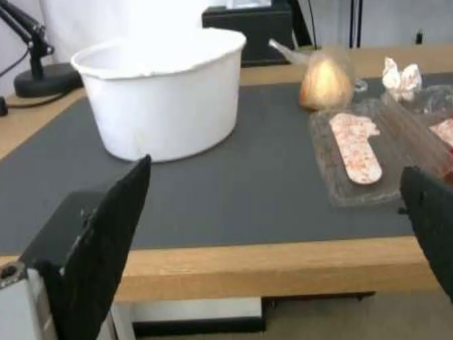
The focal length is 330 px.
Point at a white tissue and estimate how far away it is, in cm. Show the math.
Pixel: (403, 85)
Endpoints: (382, 77), (421, 84)
Size in the image = sqrt((421 - 382)**2 + (84 - 77)**2) = 40 px
True size ~ 5.7 cm
Depth = focal length * true size / size in the image = 330 * 5.7 / 40 = 47.0 cm
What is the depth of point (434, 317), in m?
1.250
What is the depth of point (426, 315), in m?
1.261
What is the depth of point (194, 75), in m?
0.353
